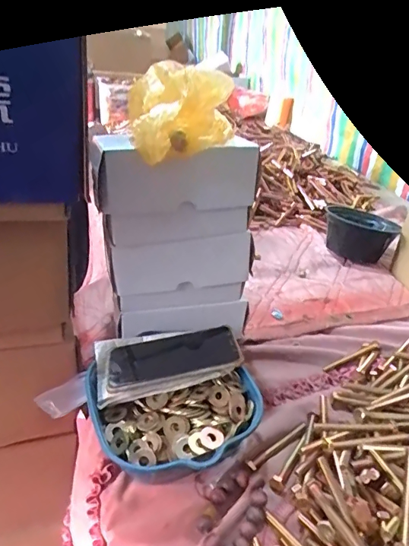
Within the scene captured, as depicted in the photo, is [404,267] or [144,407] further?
[404,267]

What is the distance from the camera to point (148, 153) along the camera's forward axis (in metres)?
0.42

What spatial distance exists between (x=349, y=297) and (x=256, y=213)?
353 millimetres

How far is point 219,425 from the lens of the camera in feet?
1.53

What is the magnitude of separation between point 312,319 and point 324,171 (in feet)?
2.06

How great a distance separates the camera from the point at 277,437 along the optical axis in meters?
0.53

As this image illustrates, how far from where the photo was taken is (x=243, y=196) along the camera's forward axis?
0.51 m

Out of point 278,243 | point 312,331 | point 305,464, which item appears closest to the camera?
point 305,464

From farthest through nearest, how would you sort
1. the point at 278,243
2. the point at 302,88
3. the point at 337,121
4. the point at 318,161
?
the point at 302,88
the point at 337,121
the point at 318,161
the point at 278,243

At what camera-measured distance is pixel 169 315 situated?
1.901ft

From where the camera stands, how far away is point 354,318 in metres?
0.76

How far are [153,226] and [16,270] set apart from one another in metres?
0.15

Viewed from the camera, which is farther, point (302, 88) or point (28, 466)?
point (302, 88)

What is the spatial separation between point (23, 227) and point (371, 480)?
16.46 inches

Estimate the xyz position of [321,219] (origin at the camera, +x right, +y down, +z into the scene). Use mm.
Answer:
(293, -135, 1081)

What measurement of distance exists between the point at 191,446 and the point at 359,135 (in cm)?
134.4

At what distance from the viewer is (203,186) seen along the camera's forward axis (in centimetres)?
48.1

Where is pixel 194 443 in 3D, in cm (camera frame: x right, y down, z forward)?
(-1.0, 17.7, 44.7)

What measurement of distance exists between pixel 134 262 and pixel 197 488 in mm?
261

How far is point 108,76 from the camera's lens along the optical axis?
1.74m

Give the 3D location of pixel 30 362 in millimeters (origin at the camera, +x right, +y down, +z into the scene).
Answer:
(-220, 113, 544)

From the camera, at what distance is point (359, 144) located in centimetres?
148.1
